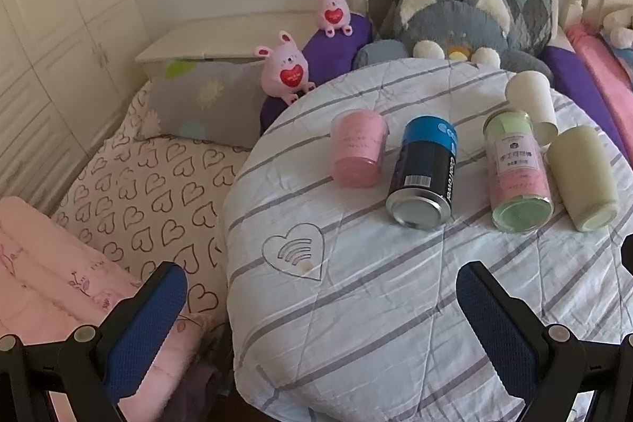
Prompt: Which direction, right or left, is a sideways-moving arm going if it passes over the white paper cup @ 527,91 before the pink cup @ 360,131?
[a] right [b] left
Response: [b] left

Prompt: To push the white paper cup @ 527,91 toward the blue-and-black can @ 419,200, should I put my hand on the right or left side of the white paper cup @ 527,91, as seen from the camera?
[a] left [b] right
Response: [b] right

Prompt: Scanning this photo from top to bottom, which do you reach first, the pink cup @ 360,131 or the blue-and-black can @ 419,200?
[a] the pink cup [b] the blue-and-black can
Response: [a] the pink cup

